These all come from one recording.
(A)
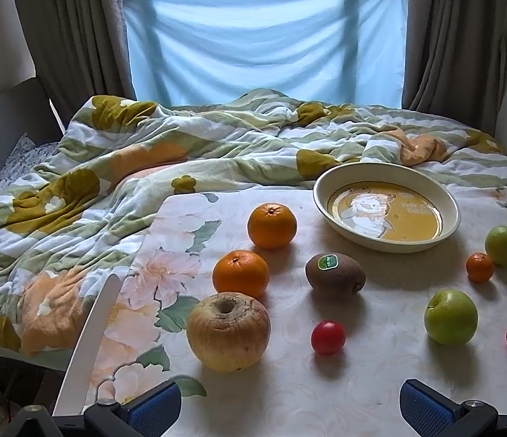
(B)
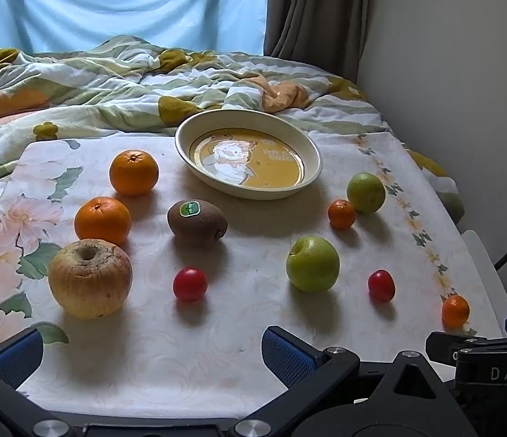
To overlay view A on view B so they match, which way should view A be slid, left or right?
Left
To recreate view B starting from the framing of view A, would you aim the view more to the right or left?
Right
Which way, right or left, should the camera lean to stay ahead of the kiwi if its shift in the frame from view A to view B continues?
Left
